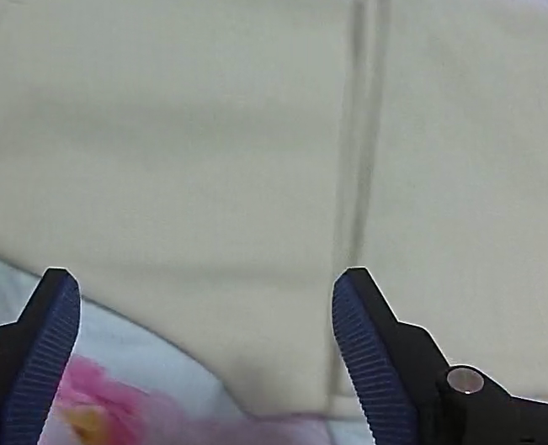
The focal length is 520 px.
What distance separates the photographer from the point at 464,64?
29.8cm

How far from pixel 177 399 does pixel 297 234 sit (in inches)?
4.12

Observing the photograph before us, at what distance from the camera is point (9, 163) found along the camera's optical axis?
10.93 inches

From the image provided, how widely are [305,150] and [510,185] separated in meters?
0.123

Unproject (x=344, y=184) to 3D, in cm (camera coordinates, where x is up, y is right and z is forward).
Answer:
(2.0, 3.8, 28.0)

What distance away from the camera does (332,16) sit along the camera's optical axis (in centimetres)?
30.7

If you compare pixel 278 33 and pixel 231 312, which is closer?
pixel 231 312

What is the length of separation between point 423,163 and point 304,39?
10.4cm

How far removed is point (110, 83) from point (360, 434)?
0.241 m

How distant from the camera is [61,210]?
10.60 inches

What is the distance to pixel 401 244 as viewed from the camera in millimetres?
271

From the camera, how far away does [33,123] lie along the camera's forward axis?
11.19 inches

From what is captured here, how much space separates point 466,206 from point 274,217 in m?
0.108

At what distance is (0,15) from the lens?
0.313 m

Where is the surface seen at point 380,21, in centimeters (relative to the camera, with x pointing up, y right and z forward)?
(12.3, 6.9, 30.5)

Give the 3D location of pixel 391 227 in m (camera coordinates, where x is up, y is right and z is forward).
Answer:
(-0.004, 0.062, 0.273)

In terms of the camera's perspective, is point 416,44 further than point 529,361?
Yes

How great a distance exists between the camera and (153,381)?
9.78 inches

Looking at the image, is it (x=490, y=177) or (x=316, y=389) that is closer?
(x=316, y=389)

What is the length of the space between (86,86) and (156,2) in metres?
0.074

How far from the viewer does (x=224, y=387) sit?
0.250 meters
